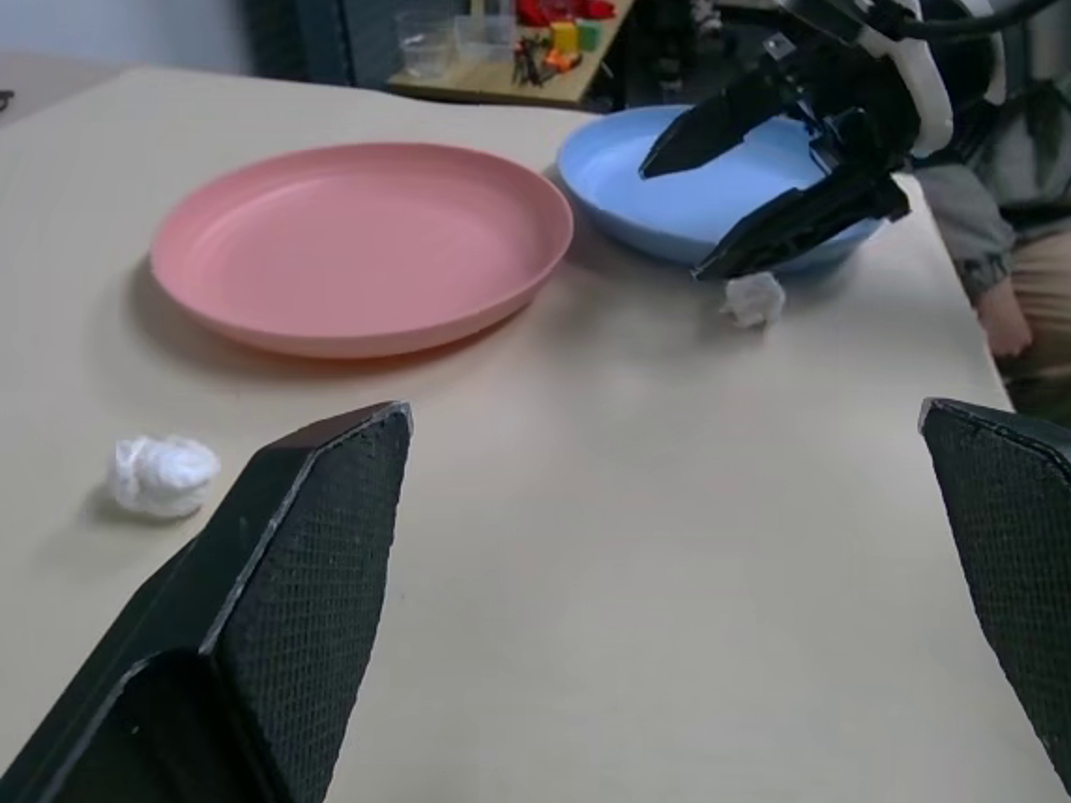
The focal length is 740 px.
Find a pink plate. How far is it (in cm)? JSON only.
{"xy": [356, 251], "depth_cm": 36.4}
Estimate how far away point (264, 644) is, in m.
0.061
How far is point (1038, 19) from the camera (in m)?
0.308
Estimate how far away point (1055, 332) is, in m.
0.903
